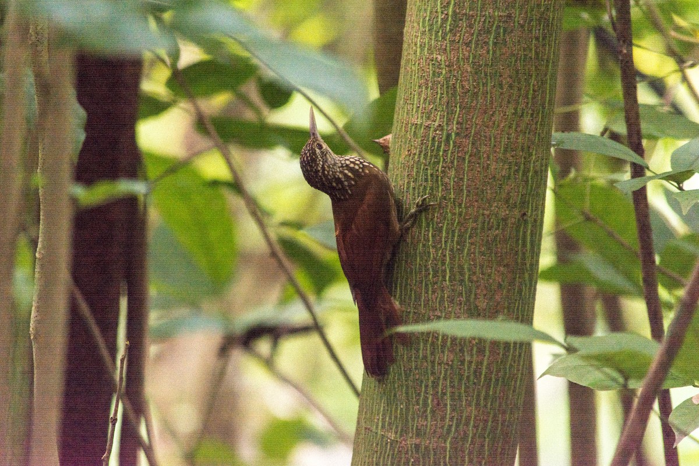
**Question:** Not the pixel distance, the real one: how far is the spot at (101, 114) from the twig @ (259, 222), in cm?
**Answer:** about 18.3 cm

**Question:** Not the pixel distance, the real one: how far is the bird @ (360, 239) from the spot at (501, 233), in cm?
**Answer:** about 13.0 cm

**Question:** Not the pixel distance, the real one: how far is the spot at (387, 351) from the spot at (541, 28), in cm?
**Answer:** about 26.4 cm

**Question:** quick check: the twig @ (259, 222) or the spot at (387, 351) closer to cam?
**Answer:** the spot at (387, 351)

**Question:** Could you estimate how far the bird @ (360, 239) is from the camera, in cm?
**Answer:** about 78.7 cm

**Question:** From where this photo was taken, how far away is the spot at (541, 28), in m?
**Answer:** about 0.708 m

